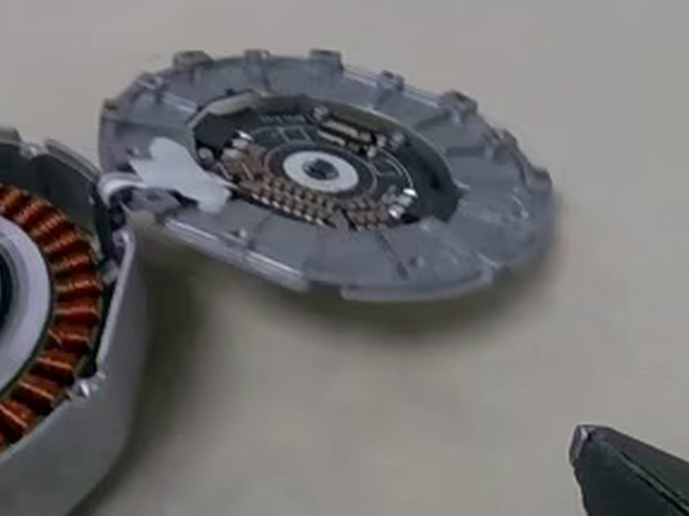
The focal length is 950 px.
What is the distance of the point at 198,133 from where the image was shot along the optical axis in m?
0.190

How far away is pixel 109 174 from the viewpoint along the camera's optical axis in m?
0.170

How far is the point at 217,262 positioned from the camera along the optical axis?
7.26 inches

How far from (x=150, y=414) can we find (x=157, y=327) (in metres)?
0.020

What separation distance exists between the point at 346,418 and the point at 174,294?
0.143 feet

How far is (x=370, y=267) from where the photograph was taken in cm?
16.4

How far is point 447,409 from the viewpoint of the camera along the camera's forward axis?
0.523 ft

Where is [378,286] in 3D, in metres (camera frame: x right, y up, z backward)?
(0.005, -0.005, -0.161)

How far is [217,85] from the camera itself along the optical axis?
20.4 centimetres

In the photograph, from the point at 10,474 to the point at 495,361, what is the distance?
0.271 ft

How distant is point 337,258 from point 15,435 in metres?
0.062

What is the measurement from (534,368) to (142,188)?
7.5 centimetres

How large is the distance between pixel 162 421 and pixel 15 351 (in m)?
0.029

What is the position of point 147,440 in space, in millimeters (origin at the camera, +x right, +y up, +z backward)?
(-33, -31, -156)

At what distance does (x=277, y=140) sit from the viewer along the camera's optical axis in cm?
19.4

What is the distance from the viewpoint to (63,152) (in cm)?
17.3

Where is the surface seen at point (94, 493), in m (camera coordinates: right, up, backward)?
(-0.040, -0.038, -0.148)

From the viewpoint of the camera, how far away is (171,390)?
16.4 centimetres
